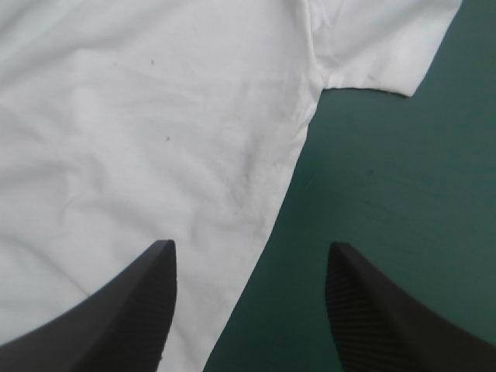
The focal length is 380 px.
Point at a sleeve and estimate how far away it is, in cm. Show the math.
Location: (377, 44)
Edges: (313, 48), (437, 48)
Apparent span = 437 - 313 = 124 px
Actual span ~ 7.8 cm
Distance = focal length * actual span / apparent span = 380 * 7.8 / 124 = 23.9 cm
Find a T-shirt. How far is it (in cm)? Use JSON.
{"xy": [156, 116], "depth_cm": 25.8}
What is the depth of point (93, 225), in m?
0.266
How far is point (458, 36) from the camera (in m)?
0.244
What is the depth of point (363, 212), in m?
0.252
